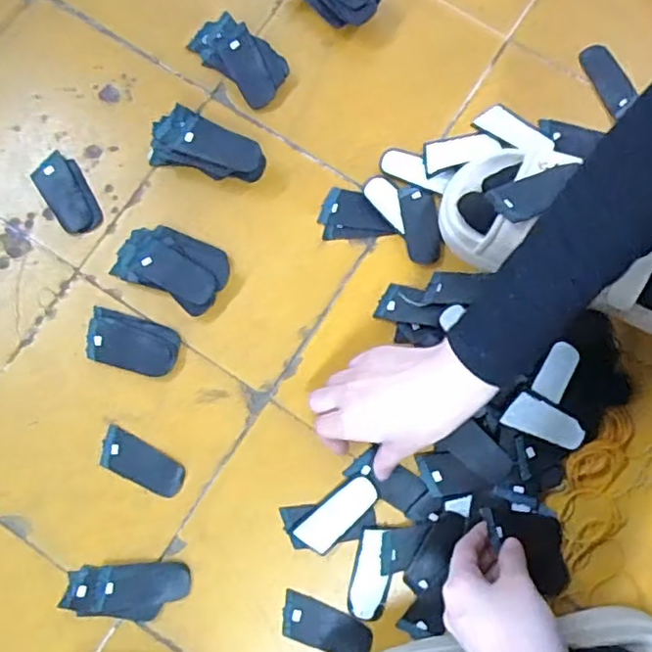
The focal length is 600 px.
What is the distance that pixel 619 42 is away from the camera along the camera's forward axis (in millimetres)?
547

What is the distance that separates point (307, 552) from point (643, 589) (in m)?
0.266

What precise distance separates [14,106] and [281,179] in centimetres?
24.8

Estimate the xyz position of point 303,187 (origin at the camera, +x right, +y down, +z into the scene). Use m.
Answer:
(-0.019, -0.122, 0.528)

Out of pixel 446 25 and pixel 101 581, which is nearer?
pixel 101 581

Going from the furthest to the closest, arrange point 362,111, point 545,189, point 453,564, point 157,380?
point 362,111 → point 157,380 → point 545,189 → point 453,564

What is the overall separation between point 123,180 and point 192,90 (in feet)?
0.344

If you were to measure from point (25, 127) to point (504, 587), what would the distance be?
1.762 ft

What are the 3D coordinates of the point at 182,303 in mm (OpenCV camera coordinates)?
(-120, -18, 500)

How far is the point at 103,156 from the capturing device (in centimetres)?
53.0

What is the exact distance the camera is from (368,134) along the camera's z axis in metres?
0.540

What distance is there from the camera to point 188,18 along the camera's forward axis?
55.0 cm

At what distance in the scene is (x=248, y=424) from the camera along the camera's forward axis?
49.5 cm

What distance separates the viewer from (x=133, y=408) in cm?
49.2

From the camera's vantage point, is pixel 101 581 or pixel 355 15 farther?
pixel 355 15

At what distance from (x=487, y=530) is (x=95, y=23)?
55.9 centimetres

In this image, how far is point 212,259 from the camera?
50.3cm

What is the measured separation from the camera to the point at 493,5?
0.566m

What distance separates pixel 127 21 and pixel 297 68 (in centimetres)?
16.3

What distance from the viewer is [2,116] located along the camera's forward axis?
1.749 ft

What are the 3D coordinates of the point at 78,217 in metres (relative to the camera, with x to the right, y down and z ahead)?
(-0.215, -0.094, 0.521)

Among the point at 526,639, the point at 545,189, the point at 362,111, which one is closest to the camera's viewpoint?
the point at 526,639

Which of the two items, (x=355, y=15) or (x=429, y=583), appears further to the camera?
(x=355, y=15)
